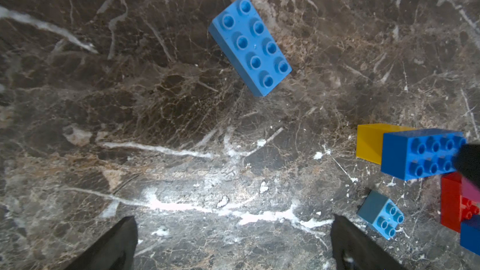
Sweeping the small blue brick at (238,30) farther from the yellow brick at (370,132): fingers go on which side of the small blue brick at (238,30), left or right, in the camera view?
Right

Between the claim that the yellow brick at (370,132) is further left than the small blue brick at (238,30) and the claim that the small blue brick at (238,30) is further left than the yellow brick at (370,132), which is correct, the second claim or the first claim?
The second claim

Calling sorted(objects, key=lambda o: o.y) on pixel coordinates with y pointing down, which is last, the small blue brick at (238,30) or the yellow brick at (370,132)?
The yellow brick

